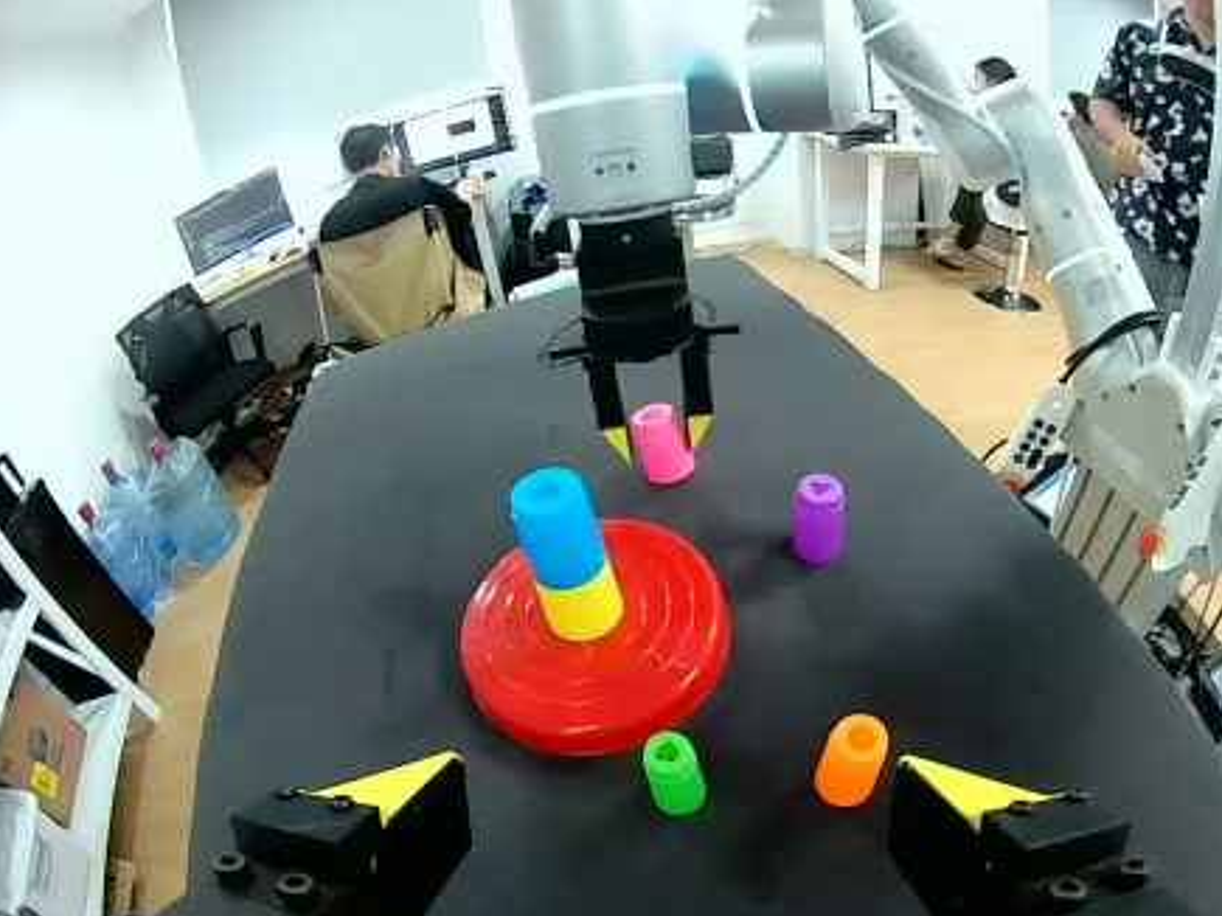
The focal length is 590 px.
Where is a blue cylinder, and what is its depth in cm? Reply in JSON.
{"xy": [552, 507], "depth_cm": 28.5}
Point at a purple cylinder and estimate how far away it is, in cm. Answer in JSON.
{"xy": [821, 507], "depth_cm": 37.4}
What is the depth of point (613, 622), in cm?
35.2
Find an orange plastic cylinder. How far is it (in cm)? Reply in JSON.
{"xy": [852, 760], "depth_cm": 25.1}
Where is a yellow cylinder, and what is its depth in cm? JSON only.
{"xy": [582, 613], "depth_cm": 33.4}
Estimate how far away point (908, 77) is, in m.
0.475
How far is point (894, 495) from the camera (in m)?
0.447
